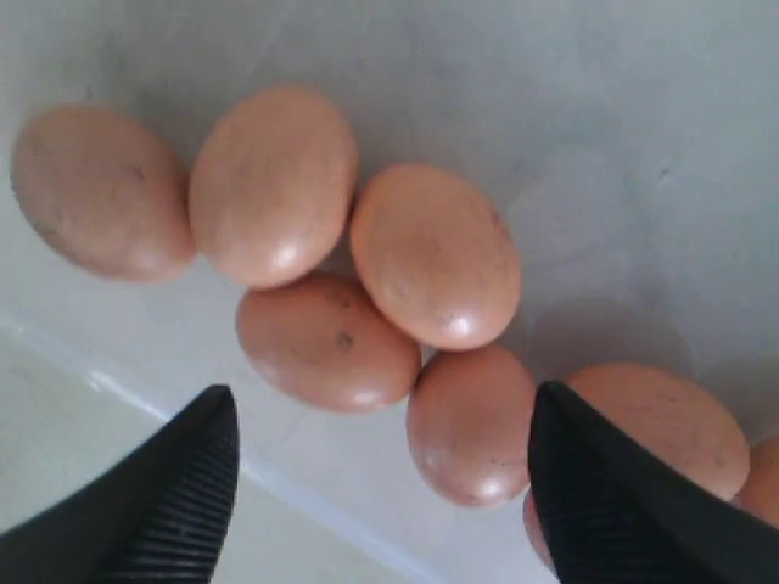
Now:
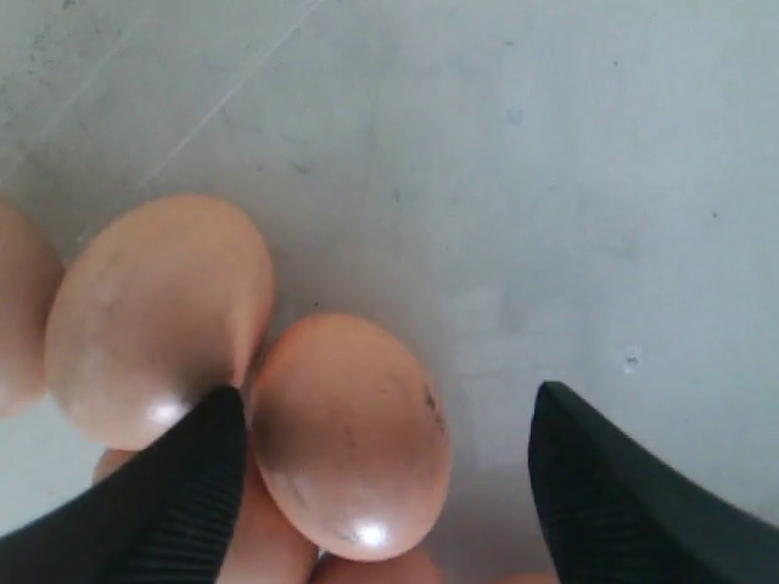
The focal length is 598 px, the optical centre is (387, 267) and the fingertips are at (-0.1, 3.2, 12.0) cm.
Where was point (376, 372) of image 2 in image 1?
[448, 198]
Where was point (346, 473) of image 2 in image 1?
[436, 269]
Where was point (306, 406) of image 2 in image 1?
[397, 227]
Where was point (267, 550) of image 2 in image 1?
[380, 352]
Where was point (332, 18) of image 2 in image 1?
out of view
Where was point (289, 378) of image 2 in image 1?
[380, 211]
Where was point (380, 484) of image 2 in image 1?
[465, 275]
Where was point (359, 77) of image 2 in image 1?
out of view
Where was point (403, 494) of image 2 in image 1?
[485, 281]
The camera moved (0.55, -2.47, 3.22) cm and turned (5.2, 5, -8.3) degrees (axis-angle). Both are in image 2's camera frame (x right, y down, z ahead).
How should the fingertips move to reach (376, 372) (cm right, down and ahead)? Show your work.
In image 1: (448, 198)
Lens distortion: small
Corrected for the turn = (448, 198) rotated by (-5.2, -5, 8.3) degrees = (401, 258)
Disparity in y = 258 - 372 = -114 px
Pixels from centre = 258 - 267 = -9 px
Depth = (focal length · move down - pixels from centre · move ahead) / disparity = (598 · (-2.47) - (-9) · 3.22) / (-114) = (-1477.06 - (-28.98)) / (-114) = -1448.08 / (-114) = 12.7 cm
Right of the camera = (x - centre x) · depth / focal length = (376 - 387) · 12.7 / 598 = -0.2 cm
Down from the camera = (y - centre y) · depth / focal length = (372 - 267) · 12.7 / 598 = 2.2 cm
Offset = (right, down, depth) - fingertips = (-0.2, 2.2, 12.7) - (-0.1, 3.2, 12.0) = (-0.1, -1.0, 0.7) cm
If I closed now, would that point be between the fingertips? maybe
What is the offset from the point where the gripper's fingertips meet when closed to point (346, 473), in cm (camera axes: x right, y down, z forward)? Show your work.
In image 1: (436, 269)
Lens distortion: small
Corrected for the turn = (436, 269) rotated by (-5.2, -5, 8.3) degrees = (379, 326)
Disparity in y = 326 - 473 = -147 px
Pixels from centre = 326 - 267 = 59 px
Depth = (focal length · move down - pixels from centre · move ahead) / disparity = (598 · (-2.47) - 59 · 3.22) / (-147) = (-1477.06 - 189.98) / (-147) = -1667.04 / (-147) = 11.3 cm
Right of the camera = (x - centre x) · depth / focal length = (346 - 387) · 11.3 / 598 = -0.8 cm
Down from the camera = (y - centre y) · depth / focal length = (473 - 267) · 11.3 / 598 = 3.9 cm
Offset = (right, down, depth) - fingertips = (-0.8, 3.9, 11.3) - (-0.1, 3.2, 12.0) = (-0.7, 0.7, -0.7) cm
If I closed now, would that point be between the fingertips? yes
